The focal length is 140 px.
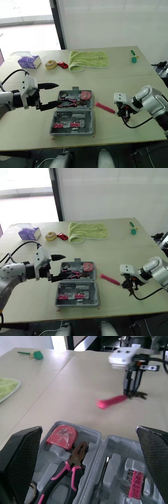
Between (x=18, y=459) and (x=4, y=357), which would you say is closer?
(x=18, y=459)

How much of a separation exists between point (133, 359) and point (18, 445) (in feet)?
0.907

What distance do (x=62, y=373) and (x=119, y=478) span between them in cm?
42.5

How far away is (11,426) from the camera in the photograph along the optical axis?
1.190ft

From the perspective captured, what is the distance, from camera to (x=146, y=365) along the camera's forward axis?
0.290m

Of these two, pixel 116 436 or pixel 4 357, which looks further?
pixel 4 357

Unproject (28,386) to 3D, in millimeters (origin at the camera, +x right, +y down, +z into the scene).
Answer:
(-202, -122, 488)

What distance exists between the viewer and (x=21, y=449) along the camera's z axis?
66mm

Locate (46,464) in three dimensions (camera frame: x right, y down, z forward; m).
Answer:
(-0.076, 0.091, 0.278)

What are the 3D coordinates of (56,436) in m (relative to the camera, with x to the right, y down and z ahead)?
(-0.061, 0.038, 0.307)

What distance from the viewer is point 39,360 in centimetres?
61.7

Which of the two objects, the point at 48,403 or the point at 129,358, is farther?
the point at 48,403

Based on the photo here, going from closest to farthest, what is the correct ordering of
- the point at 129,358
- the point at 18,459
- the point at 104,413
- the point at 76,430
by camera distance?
the point at 18,459 → the point at 129,358 → the point at 76,430 → the point at 104,413

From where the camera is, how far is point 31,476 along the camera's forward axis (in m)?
0.079

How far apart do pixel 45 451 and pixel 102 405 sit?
0.194 m

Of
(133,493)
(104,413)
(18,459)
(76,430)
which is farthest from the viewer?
(104,413)

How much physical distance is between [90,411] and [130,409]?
0.109 metres

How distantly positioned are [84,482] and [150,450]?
182mm

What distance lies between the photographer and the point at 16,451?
0.062m

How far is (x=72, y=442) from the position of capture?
29.9 cm

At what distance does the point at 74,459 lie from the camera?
0.899ft

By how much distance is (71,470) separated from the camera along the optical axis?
0.263 meters

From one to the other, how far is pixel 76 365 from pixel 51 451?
40.8 cm
